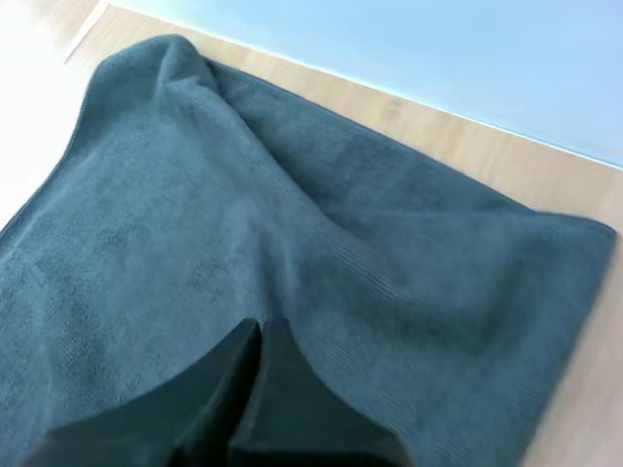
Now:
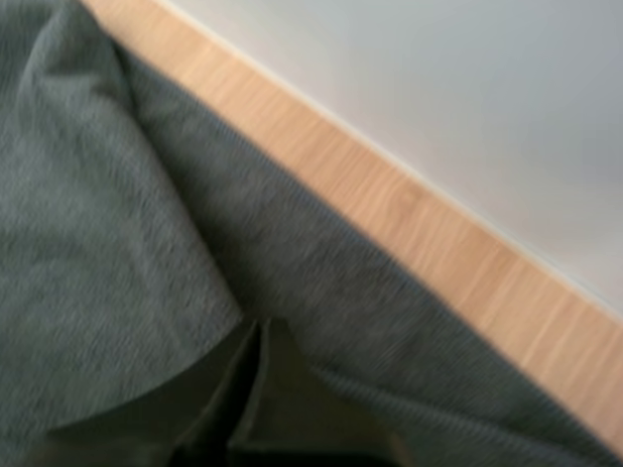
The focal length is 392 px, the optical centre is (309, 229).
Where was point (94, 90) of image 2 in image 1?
[197, 83]
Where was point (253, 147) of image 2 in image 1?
[298, 98]
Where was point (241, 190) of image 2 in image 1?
[295, 123]
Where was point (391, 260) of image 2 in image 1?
[390, 141]
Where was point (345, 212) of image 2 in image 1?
[358, 121]
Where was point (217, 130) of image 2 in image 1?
[274, 94]
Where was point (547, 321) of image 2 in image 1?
[490, 154]
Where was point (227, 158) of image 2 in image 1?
[283, 108]
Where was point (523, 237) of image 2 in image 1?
[469, 109]
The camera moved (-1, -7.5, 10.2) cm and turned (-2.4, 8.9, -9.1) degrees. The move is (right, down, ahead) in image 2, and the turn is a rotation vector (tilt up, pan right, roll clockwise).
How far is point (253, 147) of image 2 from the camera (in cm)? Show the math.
Match in image 1: (298, 98)
Lens distortion: small
Without the rotation = (298, 98) rotated by (2.4, -8.9, 9.1) degrees = (259, 73)
Parallax in y = 73 - 147 = -74 px
Pixels from centre = 73 - 229 = -156 px
Depth = (focal length · move down - pixels from centre · move ahead) / parallax = (392 · (-7.5) - (-156) · 10.2) / (-74) = (-2940 - (-1591.2)) / (-74) = -1348.8 / (-74) = 18.2 cm
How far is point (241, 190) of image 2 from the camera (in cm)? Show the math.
Match in image 1: (295, 123)
Lens distortion: small
Without the rotation = (295, 123) rotated by (2.4, -8.9, 9.1) degrees = (252, 98)
Parallax in y = 98 - 190 = -92 px
Pixels from centre = 98 - 229 = -131 px
Depth = (focal length · move down - pixels from centre · move ahead) / parallax = (392 · (-7.5) - (-131) · 10.2) / (-92) = (-2940 - (-1336.2)) / (-92) = -1603.8 / (-92) = 17.4 cm
